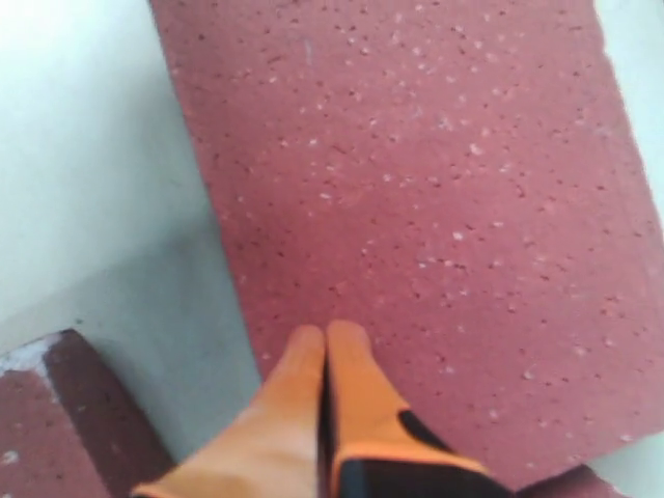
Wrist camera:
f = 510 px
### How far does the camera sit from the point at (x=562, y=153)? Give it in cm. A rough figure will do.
around 14 cm

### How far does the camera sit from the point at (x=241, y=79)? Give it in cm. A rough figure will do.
around 13 cm

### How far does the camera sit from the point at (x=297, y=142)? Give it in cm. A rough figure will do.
around 13 cm

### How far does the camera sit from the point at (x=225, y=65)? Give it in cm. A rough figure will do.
around 13 cm

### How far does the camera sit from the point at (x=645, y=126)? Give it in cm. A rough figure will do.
around 19 cm

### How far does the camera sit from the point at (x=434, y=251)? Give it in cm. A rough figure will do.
around 13 cm

